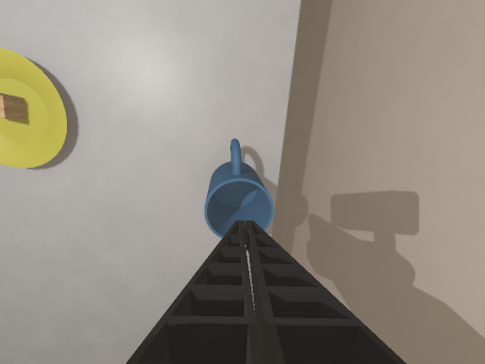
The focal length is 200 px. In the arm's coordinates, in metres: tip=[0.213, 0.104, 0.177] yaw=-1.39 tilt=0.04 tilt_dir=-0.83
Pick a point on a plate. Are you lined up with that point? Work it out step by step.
Plate: at (16, 134)
Going straight down, the gripper lands at: (233, 169)
Offset right in the image ≈ -0.297 m
Offset up in the image ≈ 0.047 m
Image right, in the arm's axes = (cos(yaw), sin(yaw)) = (cos(-1.39), sin(-1.39)) = (0.180, -0.984)
Image up, in the arm's axes = (-sin(yaw), cos(yaw)) = (0.984, 0.180)
Move = offset right × image right + offset up × image up = -0.297 × (0.180, -0.984) + 0.047 × (0.984, 0.180) = (-0.007, 0.301) m
Goal = tip + move = (0.213, 0.104) + (-0.007, 0.301) = (0.206, 0.405) m
Distance to move = √((-0.007)² + 0.301²) = 0.301 m
Lined up (within 0.02 m)? 0.301 ≥ 0.02, so no
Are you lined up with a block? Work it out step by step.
Block: at (1, 105)
Going straight down, the gripper lands at: (233, 169)
Offset right in the image ≈ -0.279 m
Offset up in the image ≈ 0.082 m
Image right, in the arm's axes = (cos(yaw), sin(yaw)) = (cos(-1.39), sin(-1.39)) = (0.180, -0.984)
Image up, in the arm's axes = (-sin(yaw), cos(yaw)) = (0.984, 0.180)
Move = offset right × image right + offset up × image up = -0.279 × (0.180, -0.984) + 0.082 × (0.984, 0.180) = (0.030, 0.289) m
Goal = tip + move = (0.213, 0.104) + (0.030, 0.289) = (0.243, 0.393) m
Distance to move = √(0.030² + 0.289²) = 0.291 m
Lined up (within 0.02 m)? 0.291 ≥ 0.02, so no
